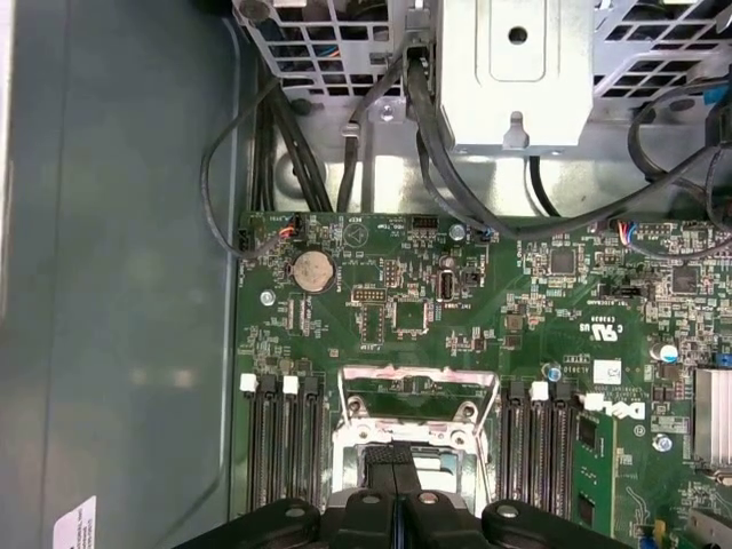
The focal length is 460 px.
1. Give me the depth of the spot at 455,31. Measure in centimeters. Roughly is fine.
15
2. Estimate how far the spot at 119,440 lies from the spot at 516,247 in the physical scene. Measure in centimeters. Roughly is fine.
19
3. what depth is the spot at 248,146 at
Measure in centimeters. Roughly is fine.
25
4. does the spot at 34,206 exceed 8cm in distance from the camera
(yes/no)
yes
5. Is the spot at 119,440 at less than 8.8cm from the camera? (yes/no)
no
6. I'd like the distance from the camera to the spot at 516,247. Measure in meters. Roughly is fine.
0.22
